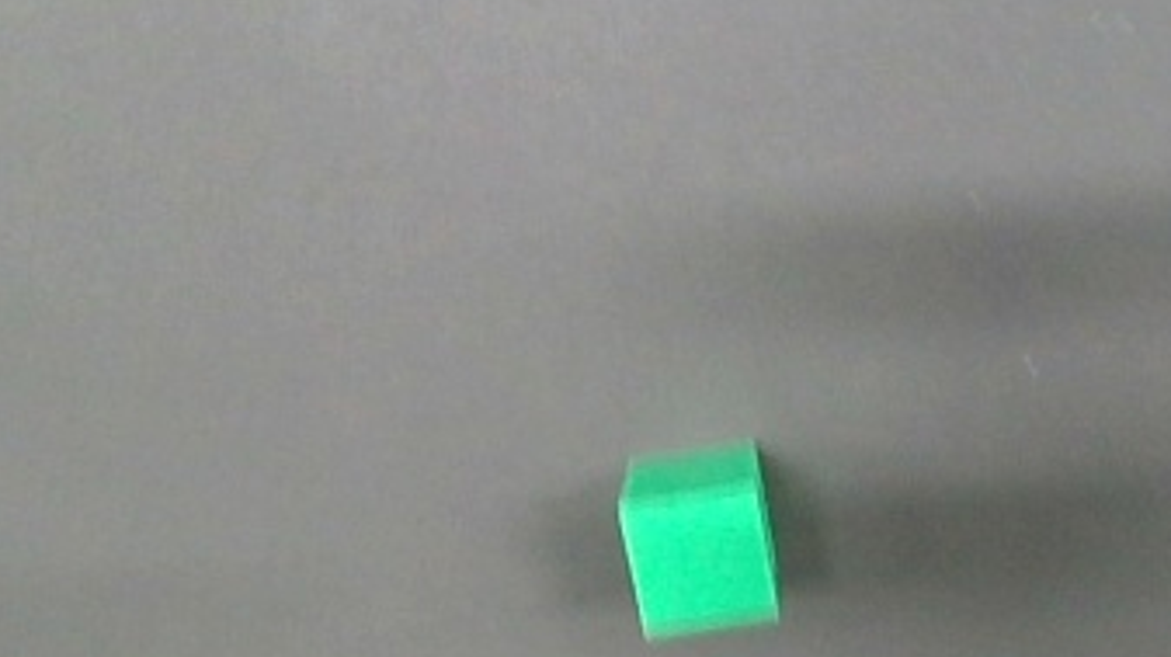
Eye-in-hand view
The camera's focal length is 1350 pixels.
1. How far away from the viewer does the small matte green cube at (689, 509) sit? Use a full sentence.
From where the picture was taken, the small matte green cube at (689, 509) is about 338 mm away.
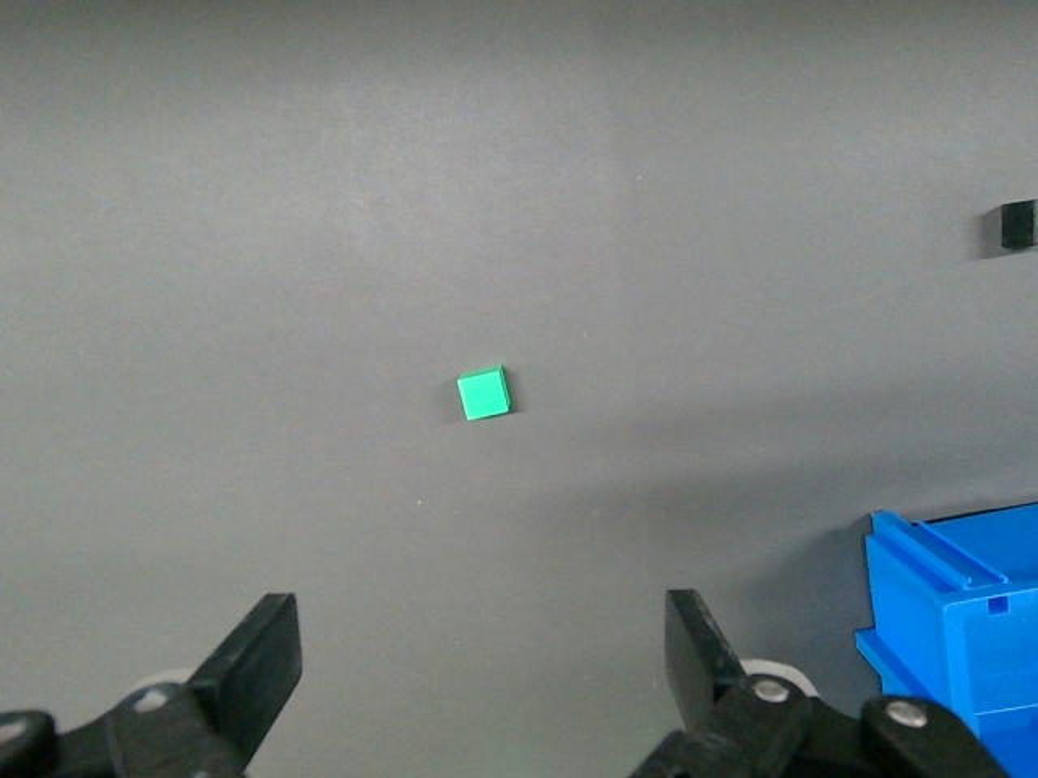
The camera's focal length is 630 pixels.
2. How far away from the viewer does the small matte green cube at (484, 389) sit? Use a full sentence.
From where the picture was taken, the small matte green cube at (484, 389) is about 522 mm away.
